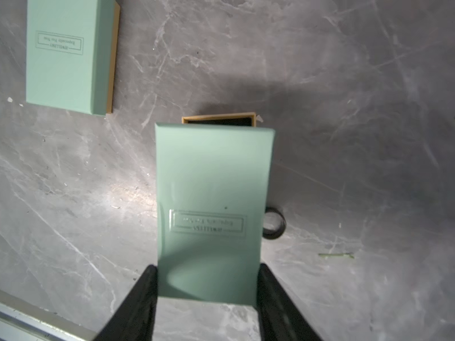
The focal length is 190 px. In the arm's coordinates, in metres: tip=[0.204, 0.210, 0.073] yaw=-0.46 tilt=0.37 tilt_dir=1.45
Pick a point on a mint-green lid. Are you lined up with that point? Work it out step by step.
Mint-green lid: at (212, 192)
Spot straight below the gripper: (201, 276)
Offset right in the picture ≈ 0.006 m
Offset up in the picture ≈ 0.043 m
Picture right, in the arm's axes = (cos(yaw), sin(yaw)) = (cos(-0.46), sin(-0.46)) = (0.896, -0.444)
Picture up, in the arm's axes = (-sin(yaw), cos(yaw)) = (0.444, 0.896)
Move = offset right × picture right + offset up × picture up = 0.006 × (0.896, -0.444) + 0.043 × (0.444, 0.896) = (0.024, 0.036) m
Target = tip + move = (0.204, 0.210) + (0.024, 0.036) = (0.228, 0.246) m
Length of the move = √(0.024² + 0.036²) = 0.043 m
Lined up (within 0.02 m)? 0.043 ≥ 0.02, so no
